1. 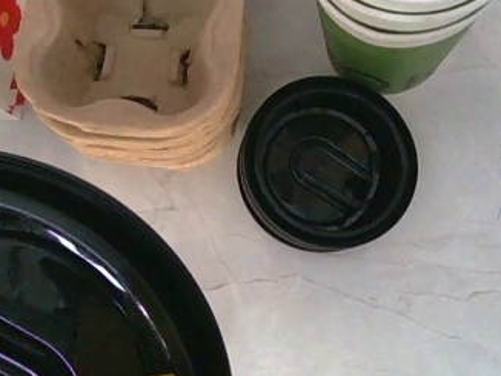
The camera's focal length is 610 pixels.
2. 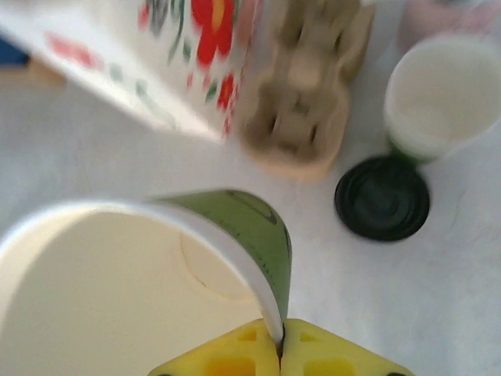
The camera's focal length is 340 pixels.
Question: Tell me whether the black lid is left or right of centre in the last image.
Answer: right

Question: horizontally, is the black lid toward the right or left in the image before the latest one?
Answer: right

